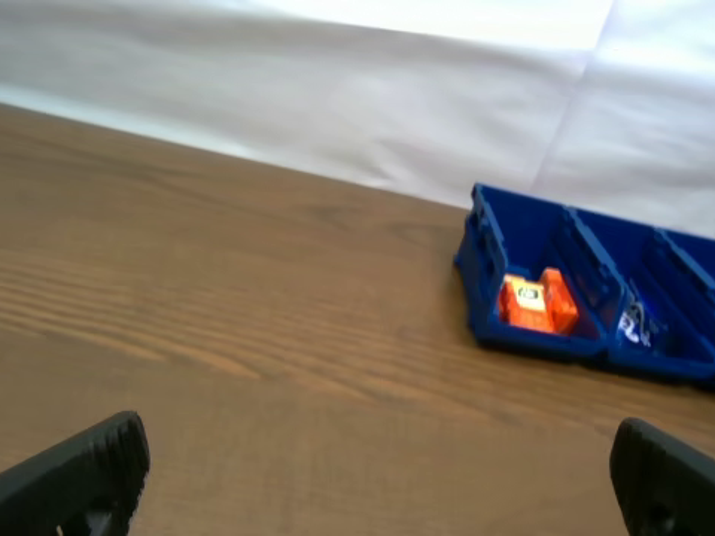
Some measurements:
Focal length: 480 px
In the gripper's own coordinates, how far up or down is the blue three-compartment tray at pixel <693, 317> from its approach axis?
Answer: Down: 5.8 inches.
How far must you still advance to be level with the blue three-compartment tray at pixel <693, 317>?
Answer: 11.6 inches.
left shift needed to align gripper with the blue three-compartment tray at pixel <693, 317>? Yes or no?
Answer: No.
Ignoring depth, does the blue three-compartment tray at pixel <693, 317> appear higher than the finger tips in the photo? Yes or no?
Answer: Yes.
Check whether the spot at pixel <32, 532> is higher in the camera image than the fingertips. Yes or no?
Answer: No.
